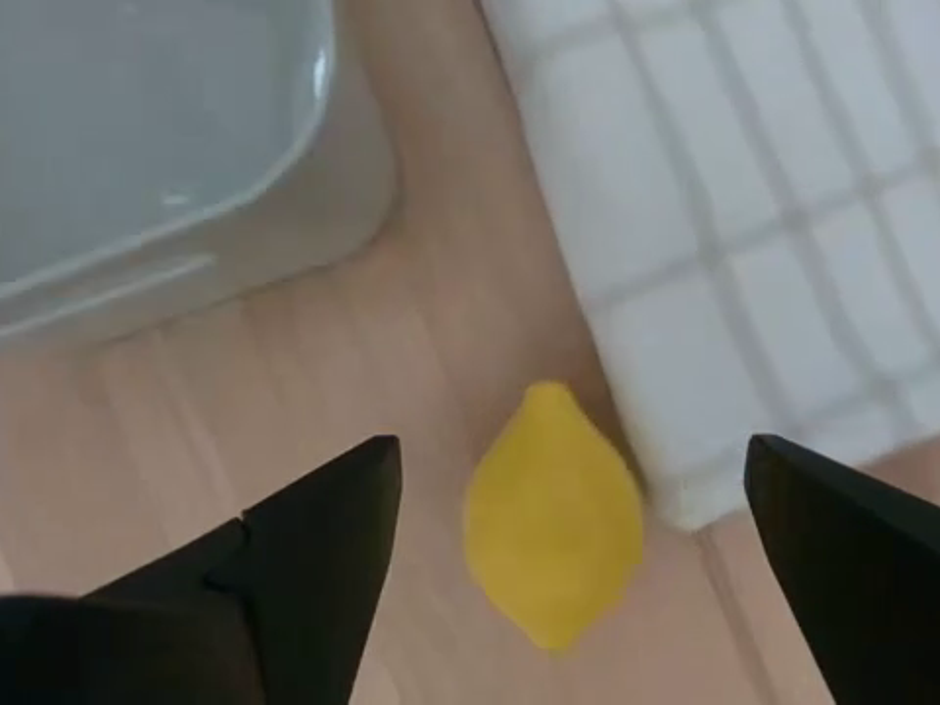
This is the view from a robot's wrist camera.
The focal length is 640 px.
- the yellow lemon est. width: 4.6 centimetres
